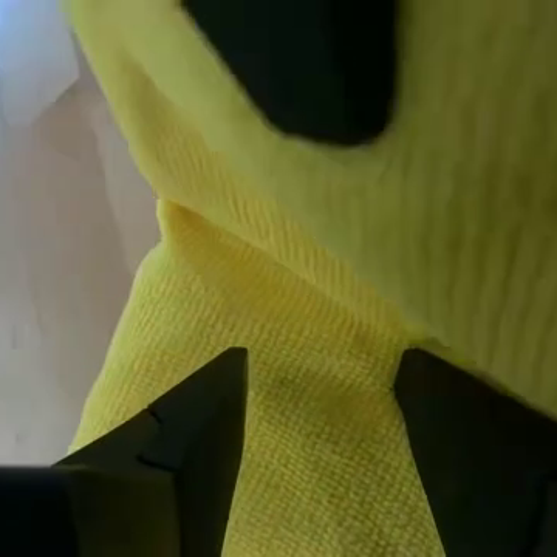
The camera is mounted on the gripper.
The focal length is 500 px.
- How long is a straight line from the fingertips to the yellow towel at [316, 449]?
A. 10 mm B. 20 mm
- B
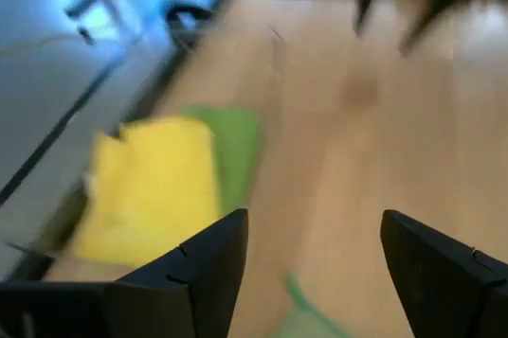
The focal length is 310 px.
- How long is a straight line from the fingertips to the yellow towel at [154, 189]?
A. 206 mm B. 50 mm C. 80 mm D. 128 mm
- A
